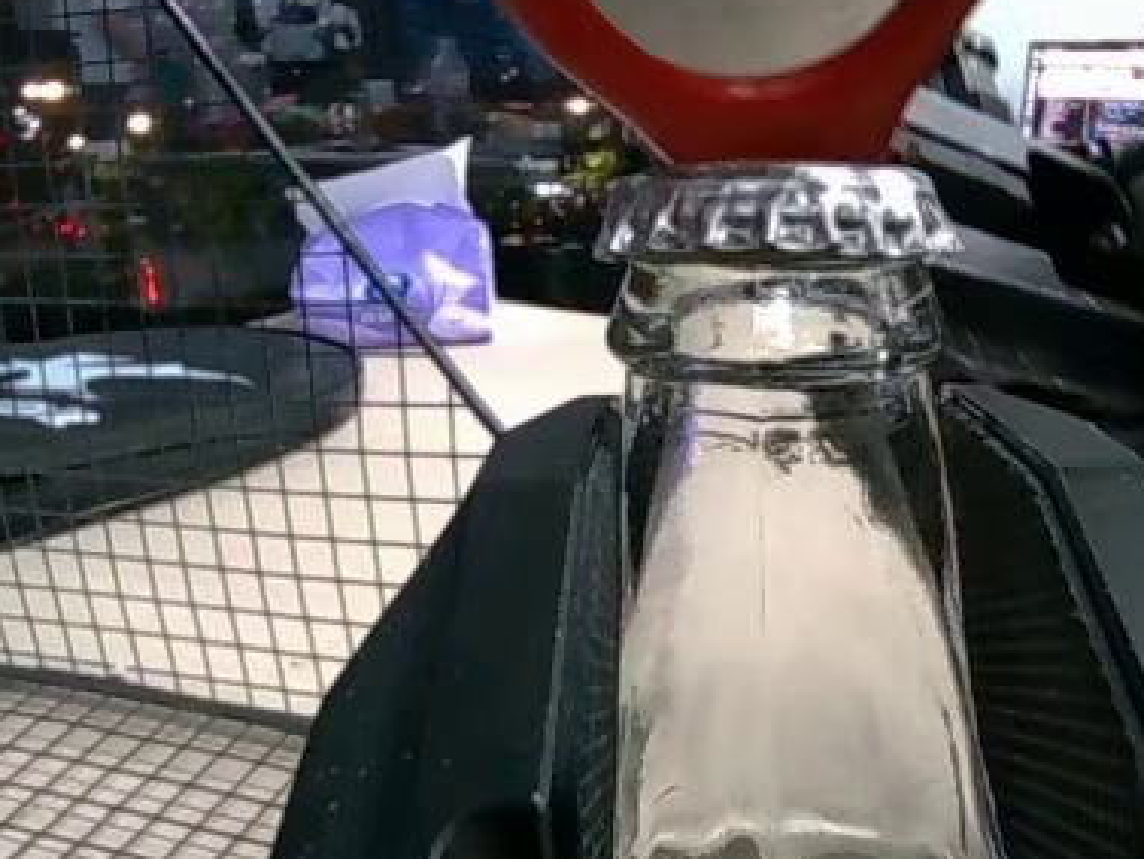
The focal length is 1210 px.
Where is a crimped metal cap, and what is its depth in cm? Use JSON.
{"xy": [738, 210], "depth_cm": 8.0}
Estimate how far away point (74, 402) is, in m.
0.528
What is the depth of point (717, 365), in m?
0.084
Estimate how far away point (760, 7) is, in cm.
8.2
